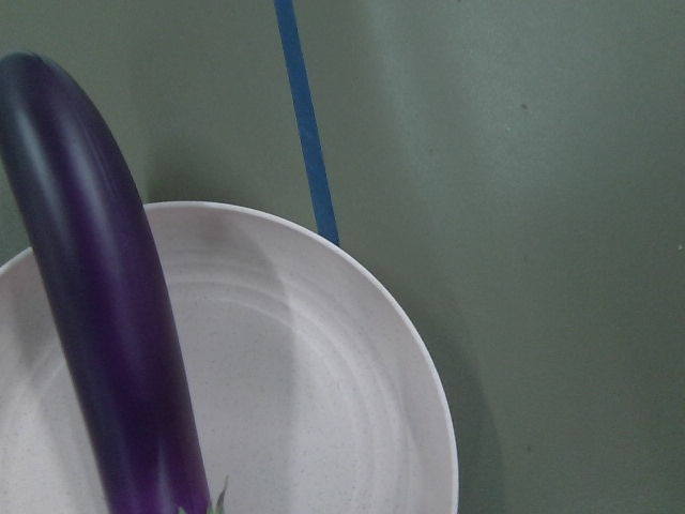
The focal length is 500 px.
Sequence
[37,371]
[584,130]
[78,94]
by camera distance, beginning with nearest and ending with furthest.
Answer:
[78,94]
[37,371]
[584,130]

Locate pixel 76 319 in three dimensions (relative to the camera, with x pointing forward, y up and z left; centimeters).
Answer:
(16.6, -2.0, 8.9)

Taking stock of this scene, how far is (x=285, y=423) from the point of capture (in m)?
0.230

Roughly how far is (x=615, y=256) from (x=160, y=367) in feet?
0.754

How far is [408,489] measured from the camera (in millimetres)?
221

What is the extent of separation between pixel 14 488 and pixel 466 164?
263 millimetres

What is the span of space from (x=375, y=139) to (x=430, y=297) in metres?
0.089

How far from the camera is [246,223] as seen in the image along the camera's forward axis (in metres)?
0.228

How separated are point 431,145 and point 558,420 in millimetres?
154

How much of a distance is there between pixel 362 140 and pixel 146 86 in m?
0.119

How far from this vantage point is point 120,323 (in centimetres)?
16.9

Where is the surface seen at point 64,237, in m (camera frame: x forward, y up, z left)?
(0.164, 0.007, 0.091)

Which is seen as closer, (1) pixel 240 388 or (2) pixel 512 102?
(1) pixel 240 388

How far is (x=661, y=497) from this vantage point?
23.9 centimetres

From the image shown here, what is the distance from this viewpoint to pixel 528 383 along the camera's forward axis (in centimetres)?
24.5

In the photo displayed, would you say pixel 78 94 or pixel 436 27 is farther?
pixel 436 27

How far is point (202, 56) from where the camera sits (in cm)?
27.1

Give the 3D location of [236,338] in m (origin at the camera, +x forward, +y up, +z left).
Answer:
(0.236, -0.037, 0.051)

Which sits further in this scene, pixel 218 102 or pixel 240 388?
pixel 218 102

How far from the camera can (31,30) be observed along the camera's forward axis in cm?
26.8

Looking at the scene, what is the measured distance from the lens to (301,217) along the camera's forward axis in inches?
10.06

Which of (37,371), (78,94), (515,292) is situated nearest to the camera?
(78,94)

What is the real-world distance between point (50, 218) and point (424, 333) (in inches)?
6.59
